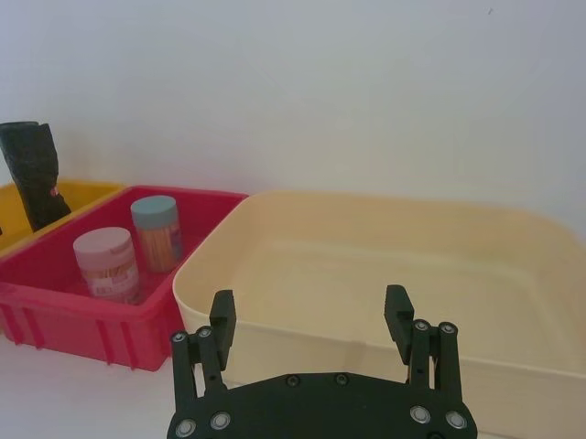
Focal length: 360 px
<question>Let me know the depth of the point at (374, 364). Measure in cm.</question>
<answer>20.5cm</answer>
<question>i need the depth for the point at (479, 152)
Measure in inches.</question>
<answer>16.0in</answer>
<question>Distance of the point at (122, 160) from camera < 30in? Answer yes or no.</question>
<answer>Yes</answer>
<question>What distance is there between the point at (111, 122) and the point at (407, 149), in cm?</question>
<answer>39.3cm</answer>
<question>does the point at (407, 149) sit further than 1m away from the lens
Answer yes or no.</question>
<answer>No</answer>
